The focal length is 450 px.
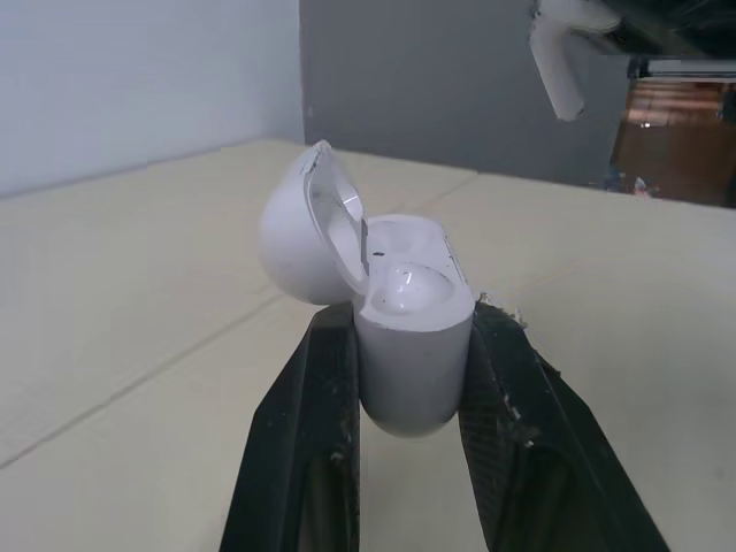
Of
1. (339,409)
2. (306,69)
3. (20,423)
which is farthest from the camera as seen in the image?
(306,69)

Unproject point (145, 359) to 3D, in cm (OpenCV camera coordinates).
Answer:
(-12.7, 4.7, 25.6)

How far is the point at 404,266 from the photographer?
0.082 meters

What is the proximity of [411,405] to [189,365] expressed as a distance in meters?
0.207

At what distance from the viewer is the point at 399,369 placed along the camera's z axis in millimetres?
74

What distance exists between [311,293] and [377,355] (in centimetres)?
1.6

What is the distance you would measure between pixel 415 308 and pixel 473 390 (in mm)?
16

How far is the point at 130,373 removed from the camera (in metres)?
0.247

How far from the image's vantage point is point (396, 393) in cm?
7.7

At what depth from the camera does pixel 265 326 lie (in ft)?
0.935

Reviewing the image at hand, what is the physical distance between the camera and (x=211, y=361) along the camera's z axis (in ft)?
0.839

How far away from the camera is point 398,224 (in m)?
0.102

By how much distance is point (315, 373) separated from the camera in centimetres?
6.6

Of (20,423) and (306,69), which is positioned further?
(306,69)

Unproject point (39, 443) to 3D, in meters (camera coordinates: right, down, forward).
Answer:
(-0.150, 0.077, 0.205)

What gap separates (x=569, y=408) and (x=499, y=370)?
0.035ft

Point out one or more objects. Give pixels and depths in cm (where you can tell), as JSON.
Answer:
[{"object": "held earbud", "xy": [558, 70]}, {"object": "lid", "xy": [292, 237], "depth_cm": 7.4}, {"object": "seated earbud", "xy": [404, 288], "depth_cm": 7.8}, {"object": "earbud case", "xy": [413, 358], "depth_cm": 7.3}]

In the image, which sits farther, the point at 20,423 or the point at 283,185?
the point at 20,423
